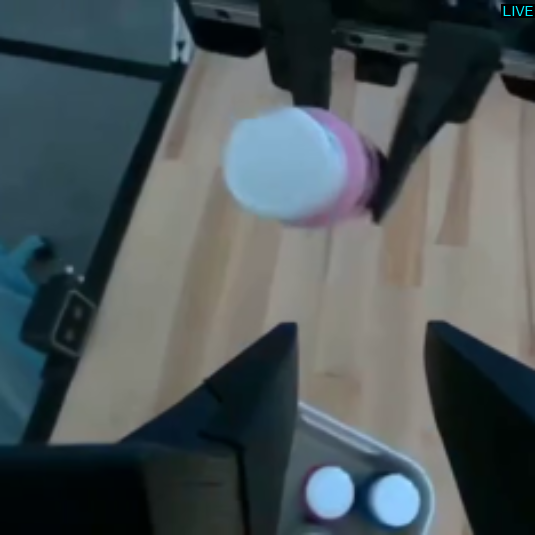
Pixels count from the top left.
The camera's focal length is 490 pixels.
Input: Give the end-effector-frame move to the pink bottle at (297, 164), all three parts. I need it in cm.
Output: 1.7 centimetres left, 3.7 centimetres up, 2.0 centimetres forward.
